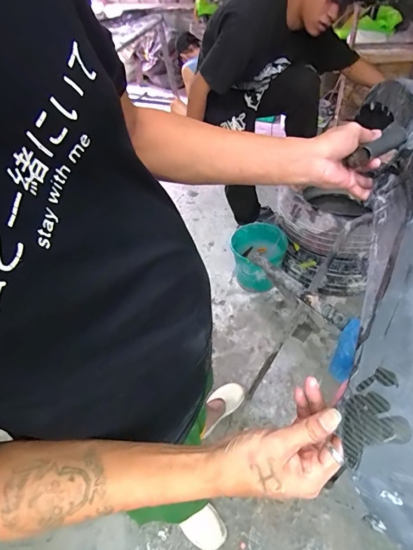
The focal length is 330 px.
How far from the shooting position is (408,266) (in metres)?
0.33

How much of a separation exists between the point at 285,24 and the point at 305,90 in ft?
0.81

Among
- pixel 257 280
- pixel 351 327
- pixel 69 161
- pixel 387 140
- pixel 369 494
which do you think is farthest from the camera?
pixel 257 280

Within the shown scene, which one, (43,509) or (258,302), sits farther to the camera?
(258,302)

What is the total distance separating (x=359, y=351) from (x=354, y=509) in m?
1.10

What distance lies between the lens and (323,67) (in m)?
1.36

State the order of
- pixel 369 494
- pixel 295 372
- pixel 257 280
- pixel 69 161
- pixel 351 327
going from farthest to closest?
pixel 257 280
pixel 295 372
pixel 351 327
pixel 369 494
pixel 69 161

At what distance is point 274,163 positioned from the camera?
0.43m

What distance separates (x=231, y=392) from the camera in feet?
4.51

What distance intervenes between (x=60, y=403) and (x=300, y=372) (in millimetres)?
1313

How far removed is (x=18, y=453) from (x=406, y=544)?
0.36 meters

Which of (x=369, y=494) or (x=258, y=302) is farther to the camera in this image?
(x=258, y=302)

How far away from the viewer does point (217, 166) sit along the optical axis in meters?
0.42

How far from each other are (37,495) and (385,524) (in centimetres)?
30.5

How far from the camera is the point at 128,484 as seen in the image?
0.30 metres

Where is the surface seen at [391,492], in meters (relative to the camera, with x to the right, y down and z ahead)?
(0.153, 0.180, 0.274)

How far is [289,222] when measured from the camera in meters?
1.59

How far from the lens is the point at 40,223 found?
0.21 m

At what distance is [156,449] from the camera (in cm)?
33.0

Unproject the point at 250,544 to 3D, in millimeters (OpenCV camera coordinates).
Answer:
(139, 861, 1061)

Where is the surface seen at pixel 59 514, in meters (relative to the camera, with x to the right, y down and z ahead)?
(-0.130, 0.211, 0.292)

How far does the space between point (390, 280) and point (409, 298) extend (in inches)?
1.26

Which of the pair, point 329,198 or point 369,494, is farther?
point 329,198
